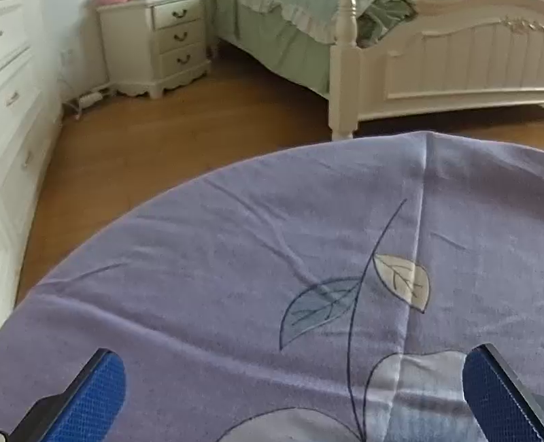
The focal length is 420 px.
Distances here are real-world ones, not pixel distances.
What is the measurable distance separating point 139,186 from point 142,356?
1.377 m

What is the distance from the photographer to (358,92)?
140.3 centimetres

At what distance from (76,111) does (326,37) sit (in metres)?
1.589

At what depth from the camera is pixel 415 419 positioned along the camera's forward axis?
0.510 ft

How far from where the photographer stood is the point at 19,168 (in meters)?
1.219

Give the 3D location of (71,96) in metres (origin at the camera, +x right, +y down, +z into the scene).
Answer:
(-1.198, -0.747, 2.229)

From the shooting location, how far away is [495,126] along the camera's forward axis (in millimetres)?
1807

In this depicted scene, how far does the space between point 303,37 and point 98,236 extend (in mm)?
1530

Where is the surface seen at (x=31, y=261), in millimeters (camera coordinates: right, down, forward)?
(-754, 118, 1160)

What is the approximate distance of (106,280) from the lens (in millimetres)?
226

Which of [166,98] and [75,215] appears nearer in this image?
[75,215]

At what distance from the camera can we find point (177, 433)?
6.13 inches

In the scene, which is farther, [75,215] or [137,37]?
[137,37]

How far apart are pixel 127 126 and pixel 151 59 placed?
0.498 meters

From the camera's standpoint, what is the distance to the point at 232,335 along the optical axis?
7.82 inches

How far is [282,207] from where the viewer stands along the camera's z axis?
0.282 metres

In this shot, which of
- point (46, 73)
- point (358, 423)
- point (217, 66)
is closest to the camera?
point (358, 423)

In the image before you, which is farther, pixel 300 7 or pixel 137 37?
pixel 137 37

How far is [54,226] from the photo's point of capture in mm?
1307

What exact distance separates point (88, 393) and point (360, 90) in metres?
1.447

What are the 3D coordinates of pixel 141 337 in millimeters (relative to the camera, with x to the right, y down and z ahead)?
(-65, 57, 196)

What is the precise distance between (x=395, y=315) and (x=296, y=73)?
1.657 meters

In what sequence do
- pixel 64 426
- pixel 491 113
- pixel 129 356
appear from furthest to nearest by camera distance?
pixel 491 113
pixel 129 356
pixel 64 426
